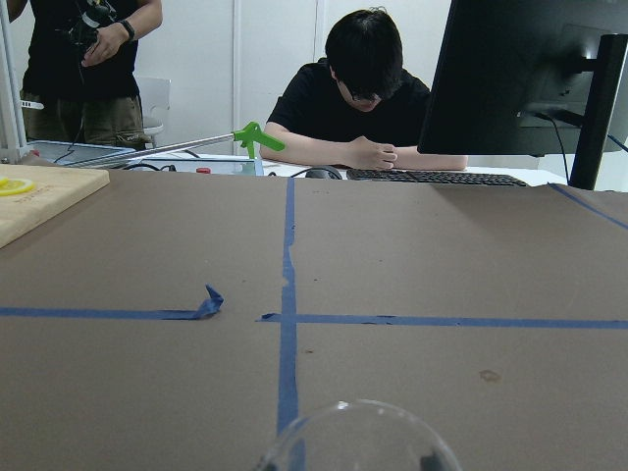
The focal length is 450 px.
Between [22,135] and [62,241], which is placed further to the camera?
[22,135]

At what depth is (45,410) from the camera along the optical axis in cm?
21.0

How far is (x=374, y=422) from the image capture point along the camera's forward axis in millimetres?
209

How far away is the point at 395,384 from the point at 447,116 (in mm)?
570

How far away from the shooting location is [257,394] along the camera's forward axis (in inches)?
9.01

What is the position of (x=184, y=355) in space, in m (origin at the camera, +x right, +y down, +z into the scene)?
(-0.073, 0.069, 0.256)

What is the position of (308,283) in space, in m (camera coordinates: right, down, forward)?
(-0.005, 0.038, 0.350)

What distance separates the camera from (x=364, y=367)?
0.837ft

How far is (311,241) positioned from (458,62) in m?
0.427

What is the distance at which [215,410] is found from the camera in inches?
8.54

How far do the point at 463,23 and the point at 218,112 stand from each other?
201.1cm

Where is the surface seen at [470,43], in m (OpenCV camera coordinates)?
(0.231, -0.284, 0.676)

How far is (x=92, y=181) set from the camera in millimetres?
529

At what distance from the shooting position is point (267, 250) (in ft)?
1.334

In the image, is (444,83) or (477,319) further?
(444,83)

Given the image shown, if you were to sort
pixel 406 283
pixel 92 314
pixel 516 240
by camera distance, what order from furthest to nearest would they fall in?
pixel 516 240, pixel 406 283, pixel 92 314

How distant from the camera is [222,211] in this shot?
50.1 centimetres

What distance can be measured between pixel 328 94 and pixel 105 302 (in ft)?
3.665

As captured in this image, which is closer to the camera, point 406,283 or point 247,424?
point 247,424

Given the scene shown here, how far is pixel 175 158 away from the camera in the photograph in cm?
108.2

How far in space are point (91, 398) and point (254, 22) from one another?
2438mm

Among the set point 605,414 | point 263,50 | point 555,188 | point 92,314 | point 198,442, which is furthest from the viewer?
point 263,50

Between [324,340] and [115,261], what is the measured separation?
0.631ft
